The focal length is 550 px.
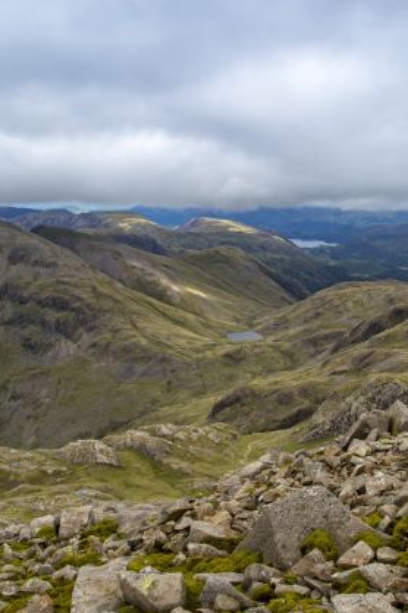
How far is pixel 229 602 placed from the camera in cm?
1659

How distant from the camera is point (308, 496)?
20468 mm

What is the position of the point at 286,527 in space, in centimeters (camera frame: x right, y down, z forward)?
(301, 776, 1995)

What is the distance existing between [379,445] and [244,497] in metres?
7.74

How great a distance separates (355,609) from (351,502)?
8813 millimetres

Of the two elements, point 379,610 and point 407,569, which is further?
point 407,569

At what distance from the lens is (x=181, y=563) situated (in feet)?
69.7

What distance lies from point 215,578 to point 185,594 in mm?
973

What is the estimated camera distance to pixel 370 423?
34.8m

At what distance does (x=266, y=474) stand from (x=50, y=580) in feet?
40.7

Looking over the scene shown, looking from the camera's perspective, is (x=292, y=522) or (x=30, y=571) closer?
(x=292, y=522)

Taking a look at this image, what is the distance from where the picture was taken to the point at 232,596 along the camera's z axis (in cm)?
1696

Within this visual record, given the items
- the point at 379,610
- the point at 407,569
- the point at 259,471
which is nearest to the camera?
the point at 379,610

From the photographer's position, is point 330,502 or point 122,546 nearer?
point 330,502

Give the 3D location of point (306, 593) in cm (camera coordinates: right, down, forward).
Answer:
(302, 825, 1646)

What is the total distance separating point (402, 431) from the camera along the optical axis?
1259 inches

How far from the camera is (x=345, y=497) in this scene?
2319 cm

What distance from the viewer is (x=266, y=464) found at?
112 feet

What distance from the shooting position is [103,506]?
35061 mm

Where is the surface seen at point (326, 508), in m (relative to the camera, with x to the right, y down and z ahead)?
(4.43, 7.14, 19.91)

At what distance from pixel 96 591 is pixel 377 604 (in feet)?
33.7

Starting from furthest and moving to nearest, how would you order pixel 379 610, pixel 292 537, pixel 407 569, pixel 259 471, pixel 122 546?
pixel 259 471, pixel 122 546, pixel 292 537, pixel 407 569, pixel 379 610

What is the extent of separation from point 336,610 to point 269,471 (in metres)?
17.8
